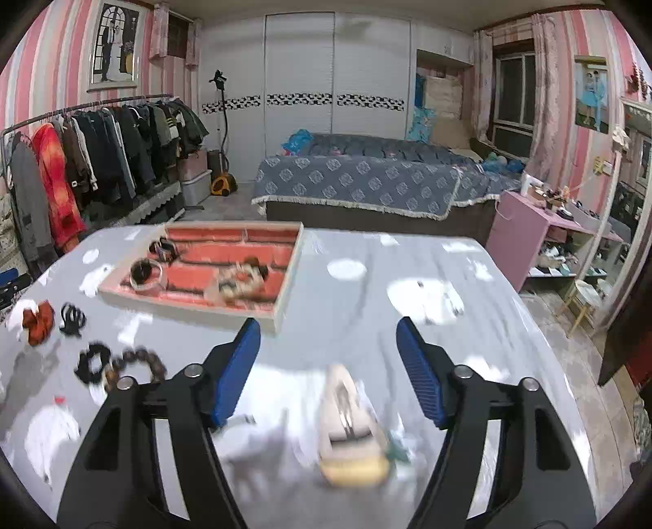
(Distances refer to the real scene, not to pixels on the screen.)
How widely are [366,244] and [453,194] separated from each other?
4.304 ft

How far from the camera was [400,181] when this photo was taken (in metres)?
1.44

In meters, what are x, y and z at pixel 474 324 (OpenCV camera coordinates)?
(0.198, 0.088, 0.284)

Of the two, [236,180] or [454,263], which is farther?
[236,180]

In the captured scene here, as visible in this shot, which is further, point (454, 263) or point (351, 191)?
point (351, 191)

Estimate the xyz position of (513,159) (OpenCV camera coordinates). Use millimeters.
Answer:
(2107, -1118, 2083)

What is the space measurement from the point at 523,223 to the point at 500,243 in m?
0.28

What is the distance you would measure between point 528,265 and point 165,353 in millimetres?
1744

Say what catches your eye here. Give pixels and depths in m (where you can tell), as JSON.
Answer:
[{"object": "brown bead bracelet", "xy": [138, 362]}, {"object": "black scrunchie", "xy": [92, 362]}, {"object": "orange scrunchie", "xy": [38, 320]}, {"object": "pink side table", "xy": [525, 236], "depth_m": 1.202}, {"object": "cream hair clip", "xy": [346, 419], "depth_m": 0.181}, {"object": "tray", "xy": [195, 303]}]

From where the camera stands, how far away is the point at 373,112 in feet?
9.51

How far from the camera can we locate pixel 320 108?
2.90 m

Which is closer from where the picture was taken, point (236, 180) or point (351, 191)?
point (351, 191)

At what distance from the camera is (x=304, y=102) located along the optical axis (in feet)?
9.39

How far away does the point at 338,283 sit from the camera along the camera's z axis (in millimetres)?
370

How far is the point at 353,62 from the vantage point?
2511mm

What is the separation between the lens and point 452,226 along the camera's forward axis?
5.228 ft

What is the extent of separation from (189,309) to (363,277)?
0.25 m

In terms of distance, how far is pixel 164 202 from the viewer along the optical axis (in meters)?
2.04
